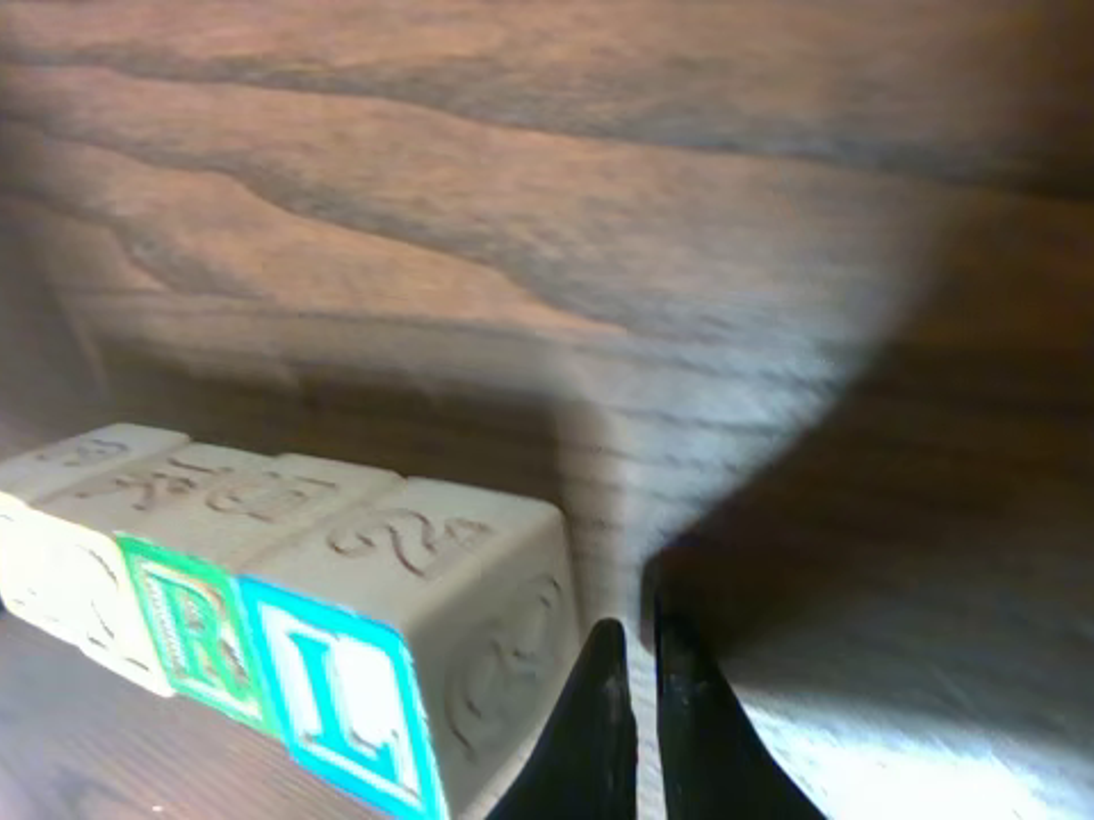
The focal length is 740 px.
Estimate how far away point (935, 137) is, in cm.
6.4
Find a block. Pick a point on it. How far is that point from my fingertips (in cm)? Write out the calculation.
Where the fingertips would meet: at (617, 678), depth ≈ 9.5 cm
Block: at (411, 611), depth ≈ 8.2 cm
Ahead = object depth - fingertip depth = 8.2 - 9.5 = -1.3 cm
Right of the fingertips ≈ -2.3 cm
Down from the fingertips ≈ -1.2 cm
Total distance = sqrt(ahead^2 + right^2 + down^2) = sqrt((-1.3)^2 + (-2.3)^2 + (-1.2)^2) = 2.9 cm
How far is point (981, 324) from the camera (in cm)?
6.7
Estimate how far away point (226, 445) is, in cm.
14.1
